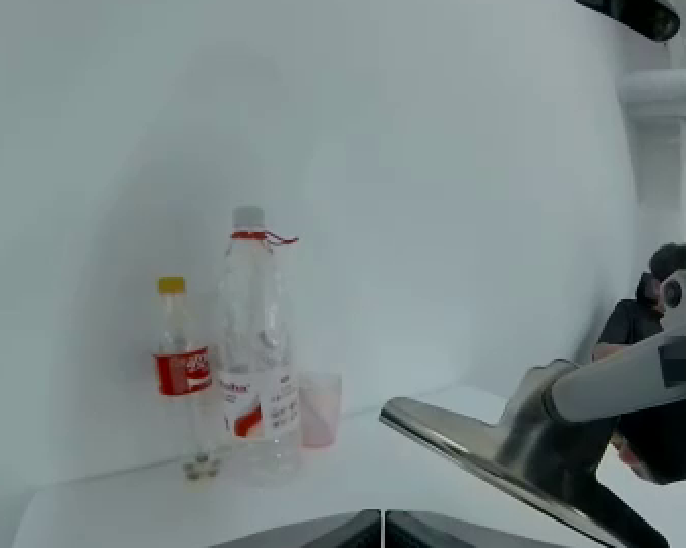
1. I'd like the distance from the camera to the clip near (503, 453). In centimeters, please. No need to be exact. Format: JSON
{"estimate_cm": 13}
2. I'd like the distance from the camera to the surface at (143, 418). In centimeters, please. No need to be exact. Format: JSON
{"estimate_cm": 32}
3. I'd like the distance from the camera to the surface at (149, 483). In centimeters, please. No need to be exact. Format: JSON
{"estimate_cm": 29}
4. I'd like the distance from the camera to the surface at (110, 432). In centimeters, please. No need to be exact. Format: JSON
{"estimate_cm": 30}
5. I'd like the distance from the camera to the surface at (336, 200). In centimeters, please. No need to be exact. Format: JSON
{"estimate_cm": 42}
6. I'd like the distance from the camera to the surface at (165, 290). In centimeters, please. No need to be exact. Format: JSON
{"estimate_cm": 32}
